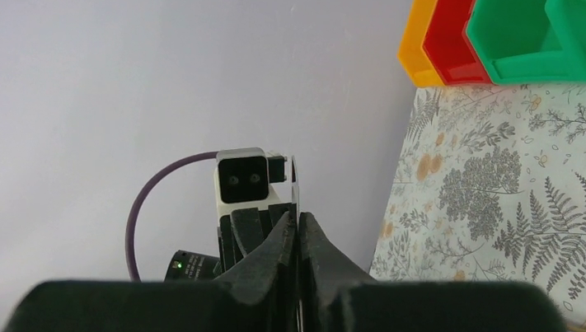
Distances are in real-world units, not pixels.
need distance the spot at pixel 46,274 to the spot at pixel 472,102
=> Around 85.1cm, point to point.
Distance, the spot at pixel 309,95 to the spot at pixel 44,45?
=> It's about 53.2cm.
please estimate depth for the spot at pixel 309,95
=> Looks like 75.6cm.
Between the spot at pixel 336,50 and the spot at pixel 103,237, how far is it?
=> About 62.3cm, straight-line.
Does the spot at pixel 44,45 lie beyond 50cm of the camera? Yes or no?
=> yes
